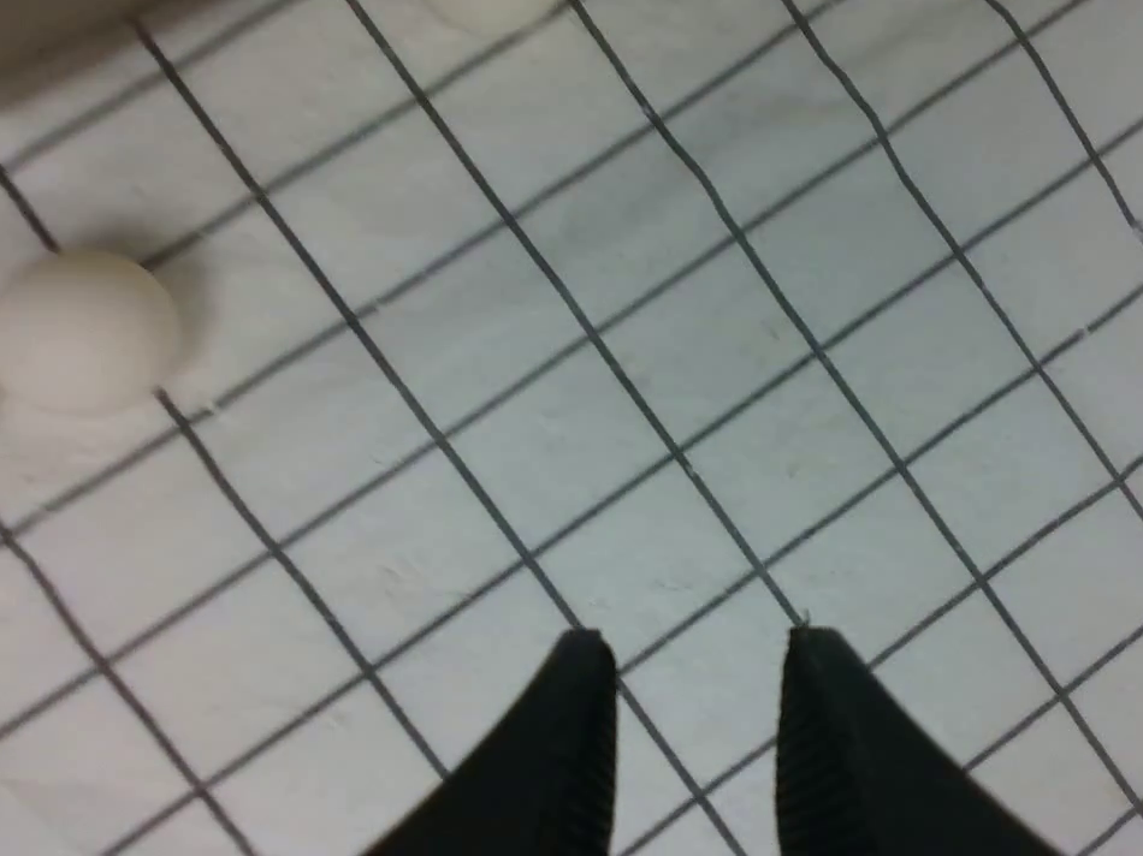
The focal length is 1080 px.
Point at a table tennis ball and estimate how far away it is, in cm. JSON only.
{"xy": [82, 331], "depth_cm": 23.5}
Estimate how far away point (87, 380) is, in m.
0.242
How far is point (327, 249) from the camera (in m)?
0.271
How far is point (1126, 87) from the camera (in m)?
0.298
